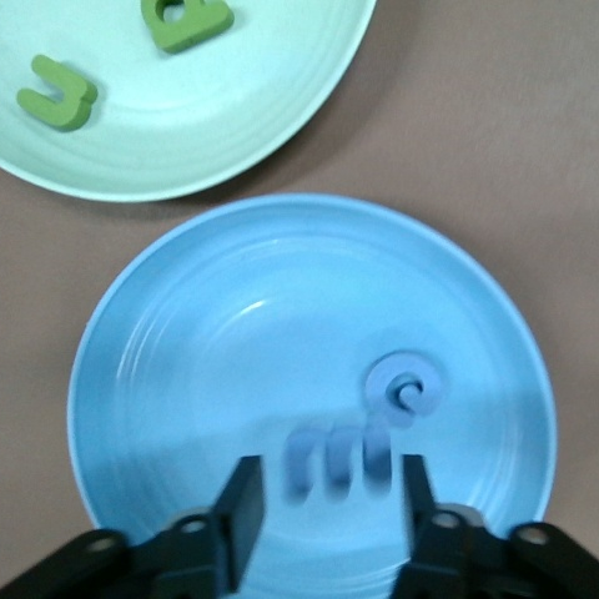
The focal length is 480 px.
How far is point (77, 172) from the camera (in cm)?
19.5
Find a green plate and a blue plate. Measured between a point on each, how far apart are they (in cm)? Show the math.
Green plate: at (181, 121), depth ≈ 20.5 cm
Blue plate: at (242, 337), depth ≈ 21.5 cm
Offset in the image plane ≈ 9.6 cm
Depth offset = 21.5 - 20.5 = 1.0 cm
Total distance = sqrt(offset in the image plane^2 + depth offset^2) = sqrt(9.6^2 + 1.0^2) = 9.7 cm
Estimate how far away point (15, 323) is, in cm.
22.6
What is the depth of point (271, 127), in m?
0.194
